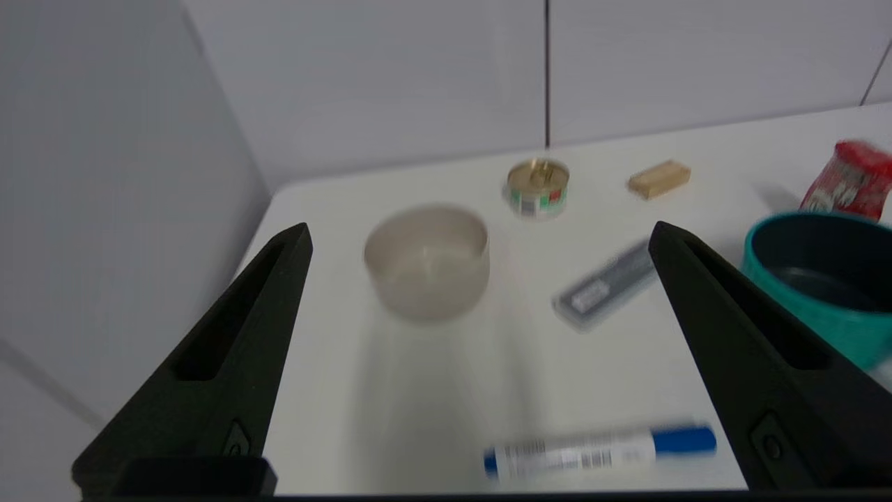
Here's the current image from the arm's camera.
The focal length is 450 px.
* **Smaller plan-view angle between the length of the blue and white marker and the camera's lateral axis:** 2 degrees
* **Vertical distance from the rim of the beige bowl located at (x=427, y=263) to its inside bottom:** 2.1 inches
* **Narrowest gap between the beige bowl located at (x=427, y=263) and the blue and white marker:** 4.5 inches
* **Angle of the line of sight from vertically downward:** 50 degrees
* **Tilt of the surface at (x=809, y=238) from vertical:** 5 degrees
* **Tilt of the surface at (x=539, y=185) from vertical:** 87 degrees
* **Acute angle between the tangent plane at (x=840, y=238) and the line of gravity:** 2 degrees
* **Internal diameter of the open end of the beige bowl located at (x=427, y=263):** 4.1 inches
